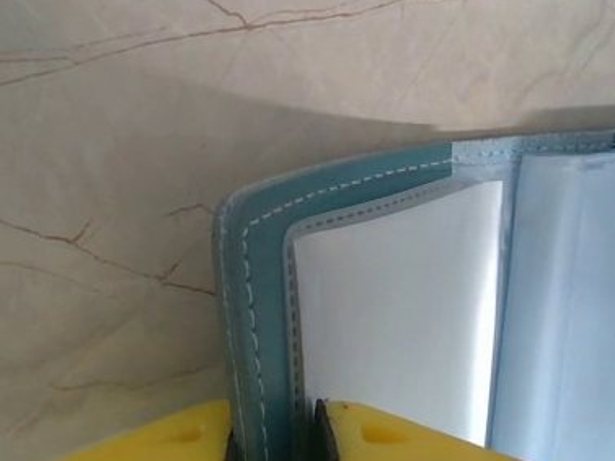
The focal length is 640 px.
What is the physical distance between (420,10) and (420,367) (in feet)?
0.205

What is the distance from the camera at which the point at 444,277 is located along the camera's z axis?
11.7cm

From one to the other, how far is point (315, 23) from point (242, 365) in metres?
0.053

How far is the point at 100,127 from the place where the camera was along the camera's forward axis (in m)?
0.086

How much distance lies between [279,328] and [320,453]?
0.019 meters

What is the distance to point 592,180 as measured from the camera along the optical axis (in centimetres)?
12.6

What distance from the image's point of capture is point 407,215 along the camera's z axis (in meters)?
0.109

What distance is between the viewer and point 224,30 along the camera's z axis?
0.091 meters

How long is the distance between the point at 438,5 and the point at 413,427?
6.9cm

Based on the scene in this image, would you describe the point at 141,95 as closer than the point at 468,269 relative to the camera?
Yes

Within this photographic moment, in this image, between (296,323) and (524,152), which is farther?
(524,152)

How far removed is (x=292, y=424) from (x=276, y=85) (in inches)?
2.02

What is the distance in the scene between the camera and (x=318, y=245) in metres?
0.099

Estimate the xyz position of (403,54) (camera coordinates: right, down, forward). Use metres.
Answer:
(0.016, -0.030, 0.107)

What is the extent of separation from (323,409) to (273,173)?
0.120 ft

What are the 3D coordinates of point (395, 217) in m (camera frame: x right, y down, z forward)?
(0.015, -0.002, 0.108)

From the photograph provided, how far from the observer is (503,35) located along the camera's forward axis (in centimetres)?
11.7

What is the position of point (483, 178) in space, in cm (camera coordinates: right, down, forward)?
(3.2, -1.0, 12.0)

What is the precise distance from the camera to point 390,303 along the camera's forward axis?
11.0 cm

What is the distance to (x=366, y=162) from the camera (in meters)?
0.103
